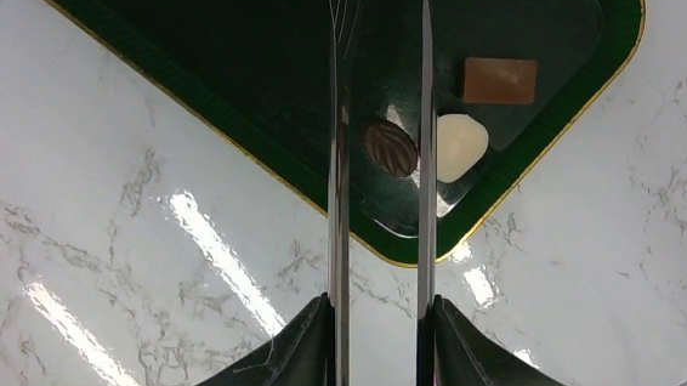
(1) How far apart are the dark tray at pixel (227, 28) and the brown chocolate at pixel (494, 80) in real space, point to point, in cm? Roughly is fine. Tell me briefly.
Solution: It comes to 13 cm.
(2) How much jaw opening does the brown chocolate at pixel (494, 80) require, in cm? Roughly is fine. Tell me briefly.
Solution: Roughly 2 cm.
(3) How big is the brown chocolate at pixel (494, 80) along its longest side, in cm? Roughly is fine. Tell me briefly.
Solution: Probably 4 cm.
